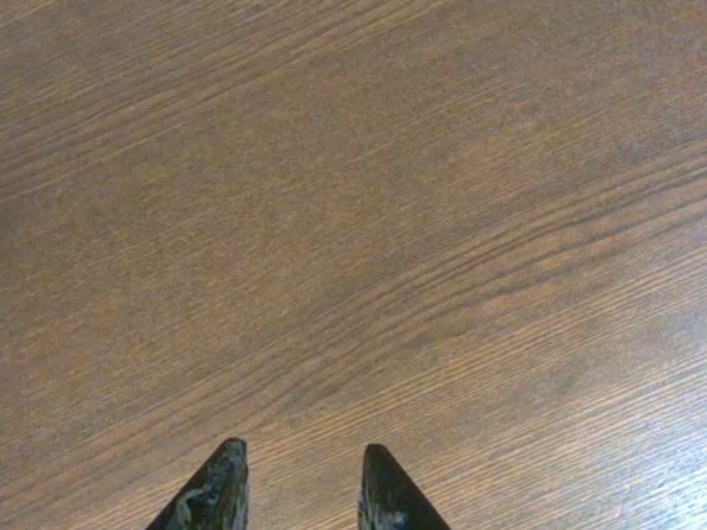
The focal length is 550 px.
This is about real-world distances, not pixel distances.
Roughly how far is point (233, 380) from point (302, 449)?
50mm

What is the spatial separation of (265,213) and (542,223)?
147mm

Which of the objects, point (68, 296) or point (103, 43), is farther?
point (103, 43)

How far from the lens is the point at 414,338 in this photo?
286mm

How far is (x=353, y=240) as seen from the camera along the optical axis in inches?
11.56

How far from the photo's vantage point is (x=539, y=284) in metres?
0.29

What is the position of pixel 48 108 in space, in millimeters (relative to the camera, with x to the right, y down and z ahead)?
(-176, -90, 304)

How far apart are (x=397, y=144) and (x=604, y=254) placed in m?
0.12

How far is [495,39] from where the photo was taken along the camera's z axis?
12.20 inches

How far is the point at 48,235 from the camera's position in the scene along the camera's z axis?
0.963 feet

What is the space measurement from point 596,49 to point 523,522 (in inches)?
9.91

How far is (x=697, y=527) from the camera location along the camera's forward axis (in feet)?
0.90

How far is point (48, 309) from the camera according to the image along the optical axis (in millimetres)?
288

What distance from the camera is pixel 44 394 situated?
0.921 ft

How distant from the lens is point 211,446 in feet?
0.91

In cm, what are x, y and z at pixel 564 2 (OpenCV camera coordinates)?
(11.6, -14.5, 31.3)

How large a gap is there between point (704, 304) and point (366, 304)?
17.1cm

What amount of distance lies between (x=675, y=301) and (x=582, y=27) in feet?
0.51

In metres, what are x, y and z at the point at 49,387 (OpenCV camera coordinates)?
(-0.164, 0.066, 0.281)
